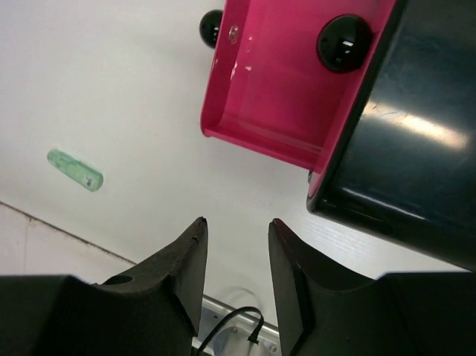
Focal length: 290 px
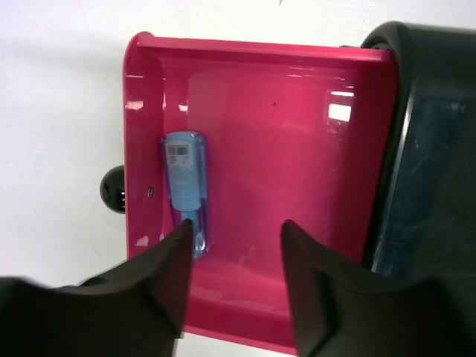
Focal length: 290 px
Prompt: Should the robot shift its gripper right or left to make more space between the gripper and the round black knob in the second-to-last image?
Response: left

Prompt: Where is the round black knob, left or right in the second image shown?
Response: left

